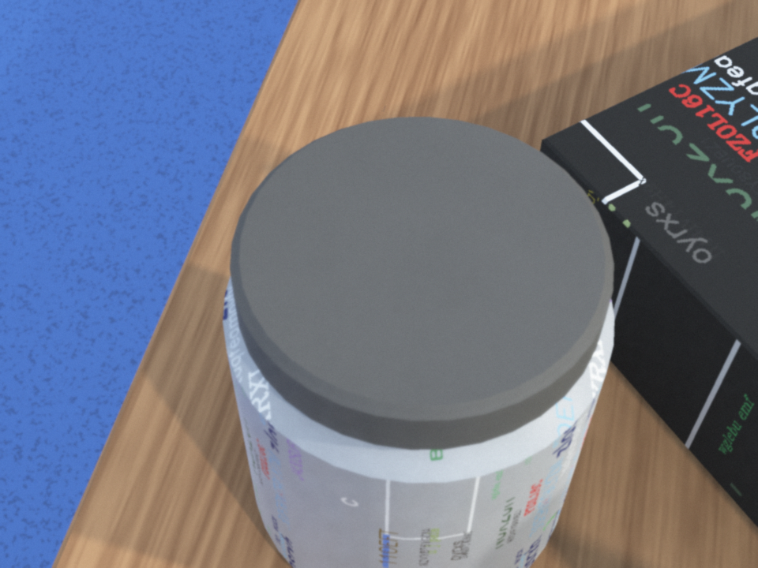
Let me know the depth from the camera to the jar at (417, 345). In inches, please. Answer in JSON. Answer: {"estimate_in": 8}
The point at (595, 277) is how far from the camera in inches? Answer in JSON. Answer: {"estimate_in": 8}
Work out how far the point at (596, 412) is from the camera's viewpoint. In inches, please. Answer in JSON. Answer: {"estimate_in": 12}
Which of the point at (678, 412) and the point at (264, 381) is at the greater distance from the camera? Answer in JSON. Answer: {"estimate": "point at (678, 412)"}
